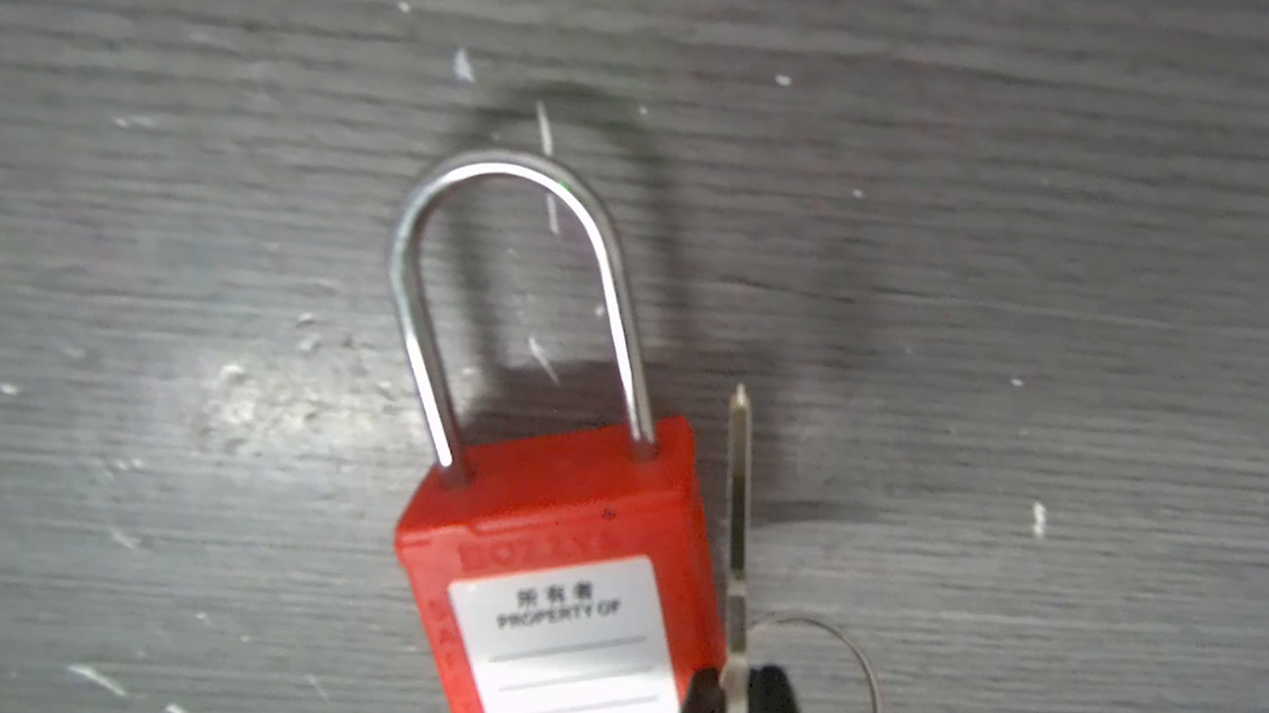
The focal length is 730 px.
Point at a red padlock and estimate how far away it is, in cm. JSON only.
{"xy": [556, 553], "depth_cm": 9.6}
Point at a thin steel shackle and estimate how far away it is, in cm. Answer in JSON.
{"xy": [490, 162], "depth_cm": 9.5}
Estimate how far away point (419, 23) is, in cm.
9.4
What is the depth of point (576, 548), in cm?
9.6
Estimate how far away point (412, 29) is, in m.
0.094
